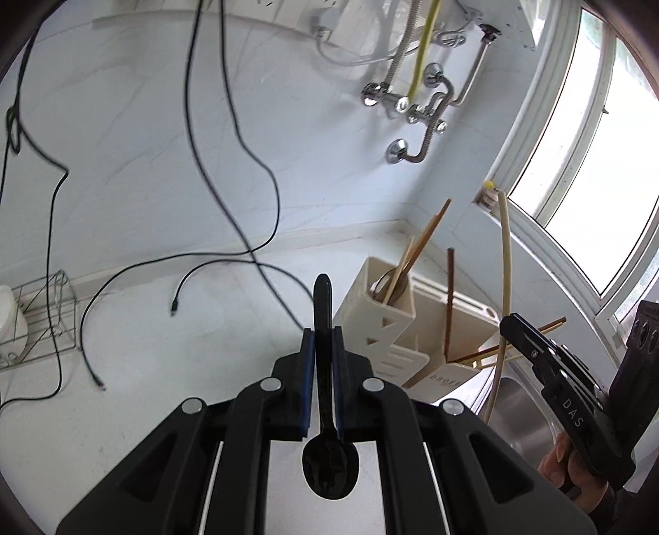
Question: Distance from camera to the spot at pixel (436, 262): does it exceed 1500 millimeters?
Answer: no

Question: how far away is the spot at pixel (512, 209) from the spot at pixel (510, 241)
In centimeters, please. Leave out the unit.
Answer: 59.1

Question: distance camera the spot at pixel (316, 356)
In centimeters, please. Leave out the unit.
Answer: 11.0

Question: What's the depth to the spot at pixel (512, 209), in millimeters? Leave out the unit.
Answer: 560

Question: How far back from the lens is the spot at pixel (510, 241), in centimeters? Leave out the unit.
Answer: 15.2

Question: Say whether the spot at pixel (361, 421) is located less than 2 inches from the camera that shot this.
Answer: no

